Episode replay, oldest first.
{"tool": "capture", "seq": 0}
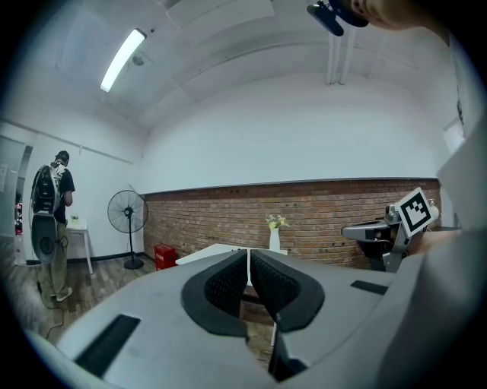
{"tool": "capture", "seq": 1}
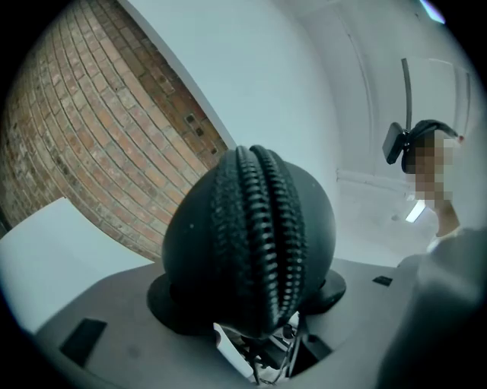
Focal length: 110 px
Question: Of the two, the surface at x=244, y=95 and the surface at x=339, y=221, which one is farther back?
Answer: The surface at x=339, y=221.

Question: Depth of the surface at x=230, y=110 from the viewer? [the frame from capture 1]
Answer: Around 1.3 ft.

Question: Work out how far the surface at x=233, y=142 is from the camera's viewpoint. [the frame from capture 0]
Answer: Around 4.3 ft.

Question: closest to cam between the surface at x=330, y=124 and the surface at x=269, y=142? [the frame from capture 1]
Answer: The surface at x=269, y=142.

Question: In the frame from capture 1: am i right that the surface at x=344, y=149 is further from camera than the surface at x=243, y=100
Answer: Yep.

